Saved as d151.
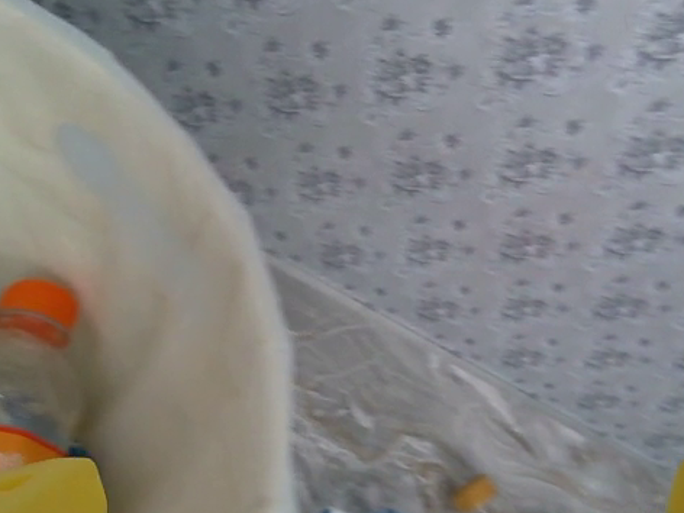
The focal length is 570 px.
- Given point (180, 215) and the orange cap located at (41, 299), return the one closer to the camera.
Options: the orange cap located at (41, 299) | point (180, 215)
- point (180, 215)
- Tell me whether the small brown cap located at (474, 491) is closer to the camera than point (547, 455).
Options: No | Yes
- Yes
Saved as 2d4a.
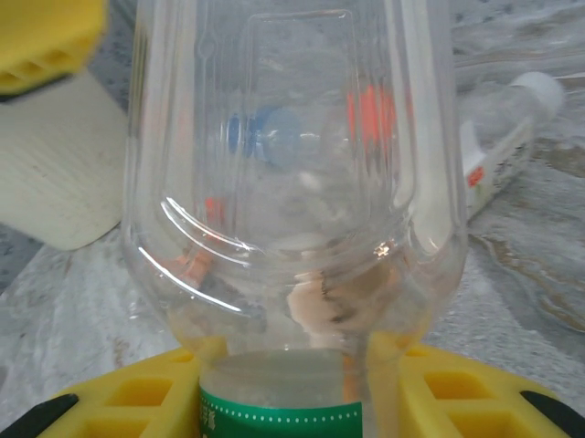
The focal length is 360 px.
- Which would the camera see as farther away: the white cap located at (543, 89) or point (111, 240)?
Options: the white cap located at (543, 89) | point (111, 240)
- point (111, 240)
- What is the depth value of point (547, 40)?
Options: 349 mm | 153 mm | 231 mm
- 349 mm
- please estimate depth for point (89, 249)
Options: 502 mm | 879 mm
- 502 mm
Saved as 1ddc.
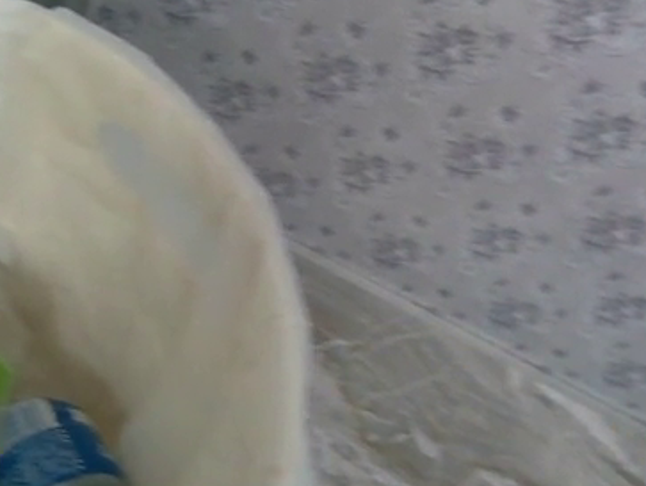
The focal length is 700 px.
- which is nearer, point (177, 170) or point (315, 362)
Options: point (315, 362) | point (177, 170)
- point (177, 170)
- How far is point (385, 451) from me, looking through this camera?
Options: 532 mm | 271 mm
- 532 mm
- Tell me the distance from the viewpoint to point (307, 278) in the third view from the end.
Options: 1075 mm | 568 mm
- 568 mm
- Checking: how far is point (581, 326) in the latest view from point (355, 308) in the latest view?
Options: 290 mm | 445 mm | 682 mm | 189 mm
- 189 mm
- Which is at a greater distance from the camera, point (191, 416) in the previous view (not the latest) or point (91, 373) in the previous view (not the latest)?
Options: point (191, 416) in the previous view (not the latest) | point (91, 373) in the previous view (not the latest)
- point (91, 373) in the previous view (not the latest)
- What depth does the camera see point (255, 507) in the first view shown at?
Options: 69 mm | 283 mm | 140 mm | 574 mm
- 140 mm
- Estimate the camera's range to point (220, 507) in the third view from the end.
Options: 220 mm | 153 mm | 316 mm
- 153 mm
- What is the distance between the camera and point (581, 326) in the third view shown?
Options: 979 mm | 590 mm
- 590 mm
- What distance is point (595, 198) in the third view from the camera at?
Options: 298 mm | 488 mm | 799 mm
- 488 mm
